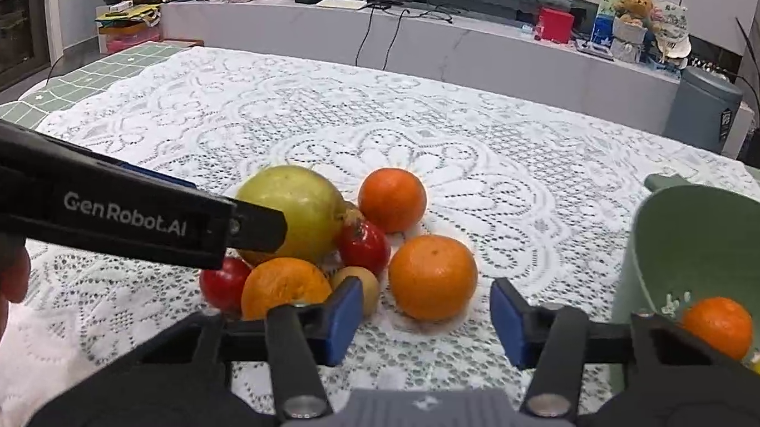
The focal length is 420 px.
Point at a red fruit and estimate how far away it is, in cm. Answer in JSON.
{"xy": [222, 286], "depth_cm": 19.3}
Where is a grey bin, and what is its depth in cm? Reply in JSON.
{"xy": [707, 100], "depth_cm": 117.7}
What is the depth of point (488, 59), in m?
1.530
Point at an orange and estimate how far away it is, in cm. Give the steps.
Pixel: (432, 273)
Endpoints: (389, 277), (477, 277)
Size in pixels = 477 − 389 = 88 px
Physical size ≈ 4.6 cm
Depth = focal length × physical size ÷ size in pixels = 420 × 4.6 ÷ 88 = 22.0 cm
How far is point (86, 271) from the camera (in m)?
0.199
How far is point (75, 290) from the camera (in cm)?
18.4
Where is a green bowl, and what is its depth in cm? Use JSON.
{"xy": [701, 241], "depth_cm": 22.8}
